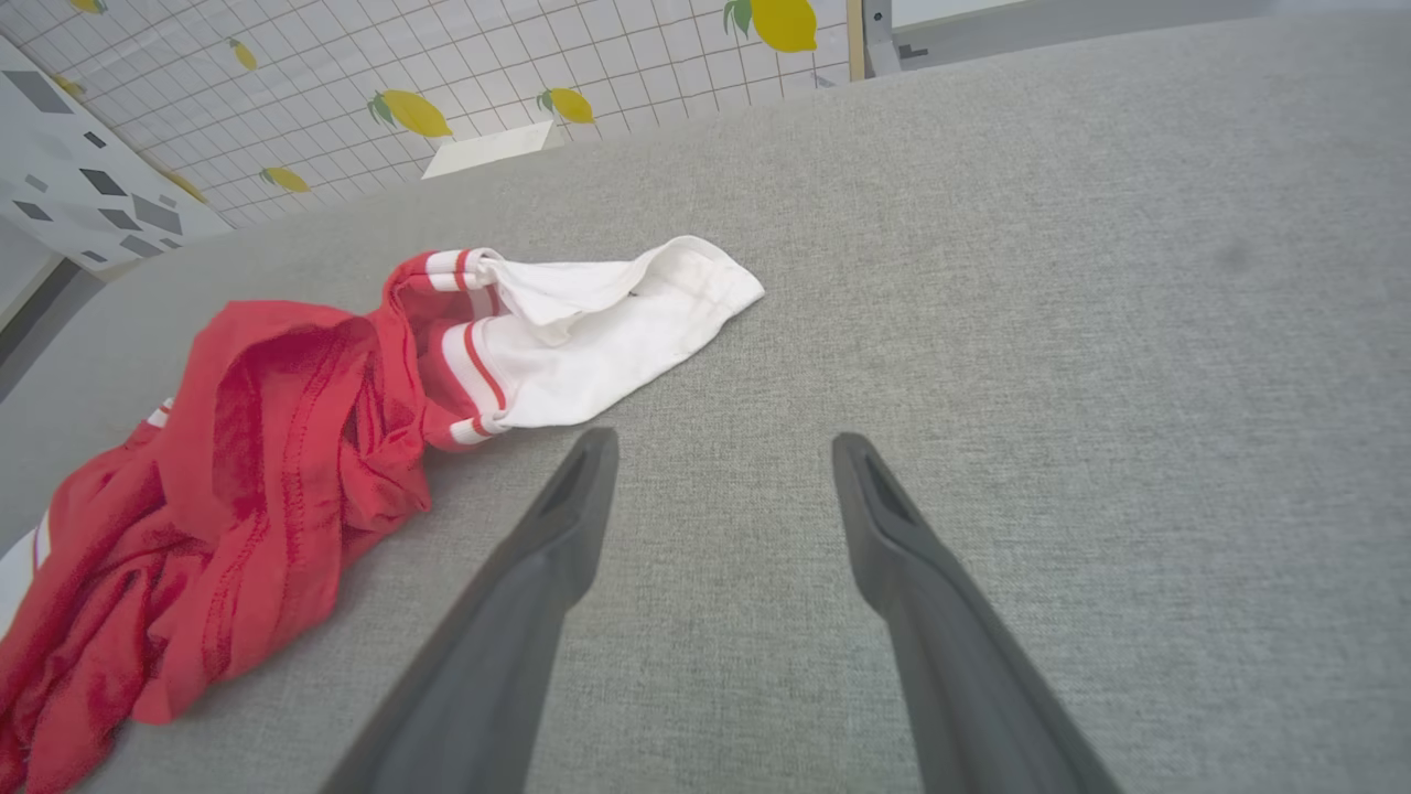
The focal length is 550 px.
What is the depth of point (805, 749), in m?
0.15
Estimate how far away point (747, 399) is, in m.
0.21
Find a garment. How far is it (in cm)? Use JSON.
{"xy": [193, 544], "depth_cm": 21.4}
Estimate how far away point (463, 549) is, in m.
0.20
